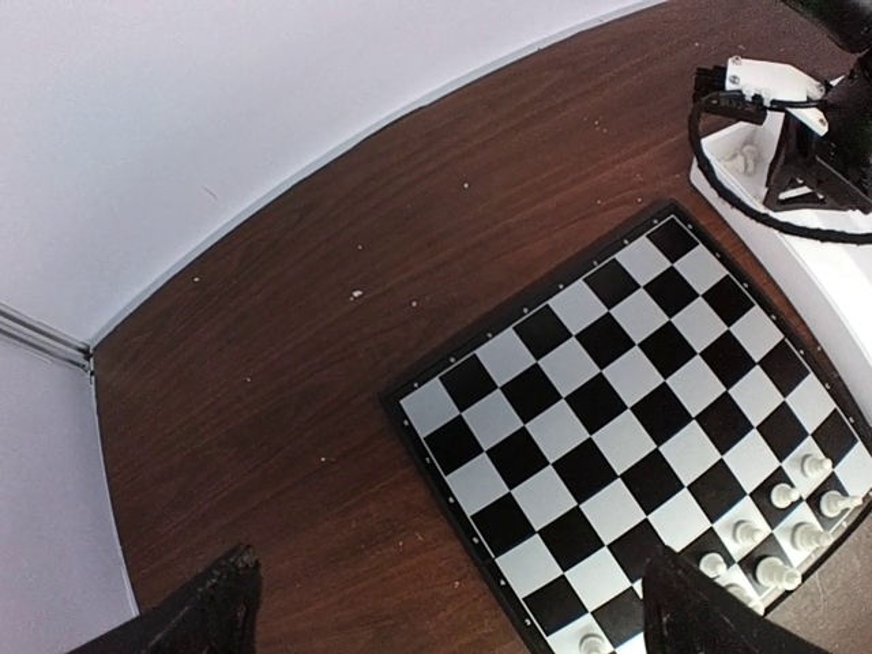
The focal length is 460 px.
Query: you're the gripper. is the white pawn at (x=770, y=572) less than 0.1 meters from your fingertips? Write 1 for yes and 0 for no.
Result: 0
Query: State the lateral offset of the small white nub at (x=782, y=496) with respect to the gripper tips. (Unit: m)
Result: 0.213 to the right
Query: If the hand keeps moving straight where it points, how far until the fingertips are level with the small white nub at (x=782, y=496), in m?
Result: 0.107
